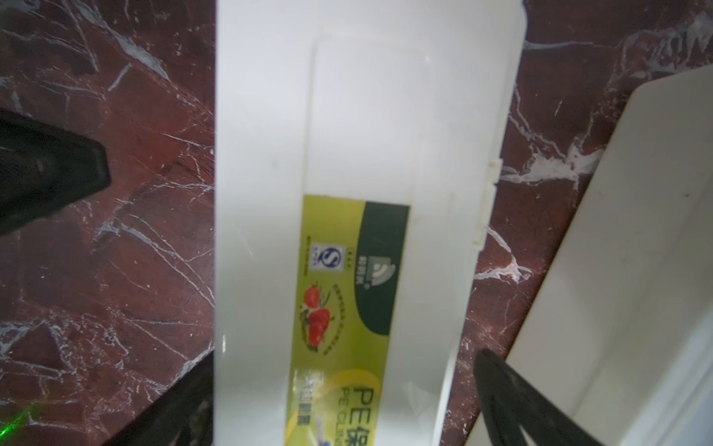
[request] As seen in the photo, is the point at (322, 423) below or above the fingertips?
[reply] Below.
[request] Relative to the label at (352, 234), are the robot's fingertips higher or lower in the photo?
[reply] Lower.
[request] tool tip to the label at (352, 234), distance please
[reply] Approx. 56mm.
